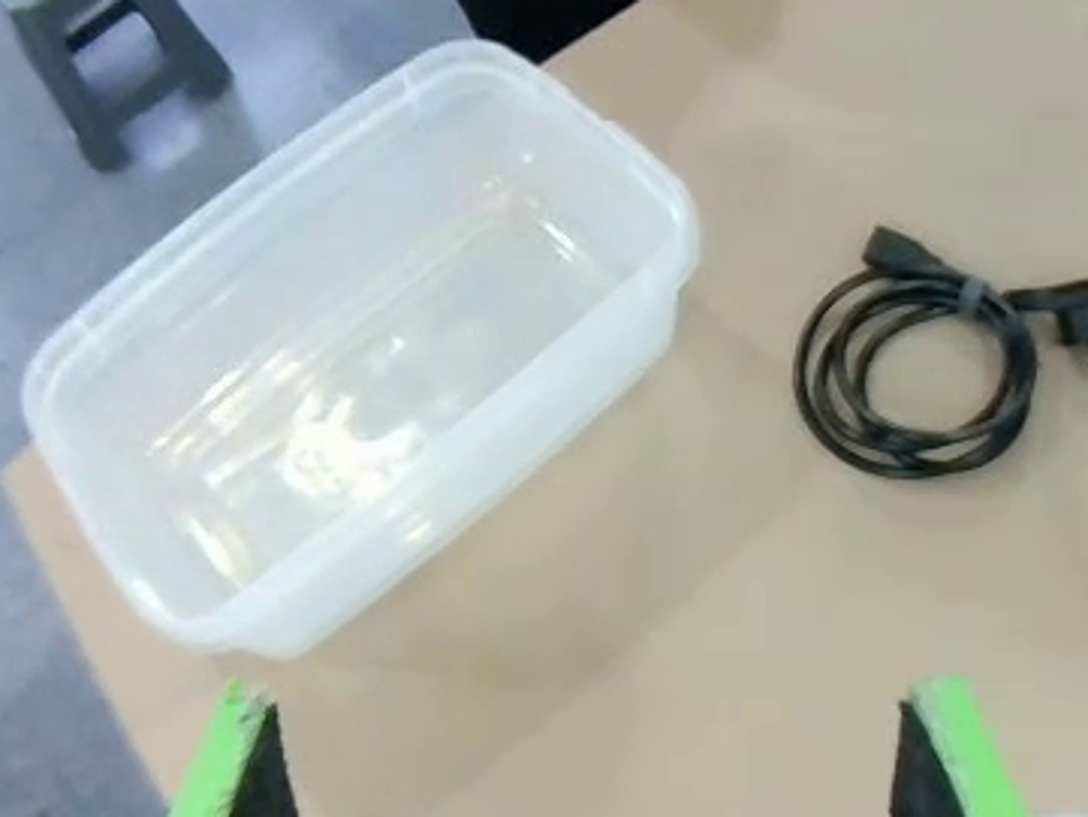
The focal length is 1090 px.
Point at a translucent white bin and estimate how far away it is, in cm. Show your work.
Pixel: (387, 321)
Opposite edges: (236, 184), (494, 503)
Span in the image = sqrt((494 - 236)**2 + (503 - 184)**2) = 410 px
True span ~ 22.5 cm
Depth = focal length * true span / span in the image = 1090 * 22.5 / 410 = 59.8 cm
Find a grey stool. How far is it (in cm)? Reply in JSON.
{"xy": [58, 19], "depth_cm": 169.0}
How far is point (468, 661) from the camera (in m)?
0.552
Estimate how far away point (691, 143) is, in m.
0.685
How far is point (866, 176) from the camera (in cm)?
65.5
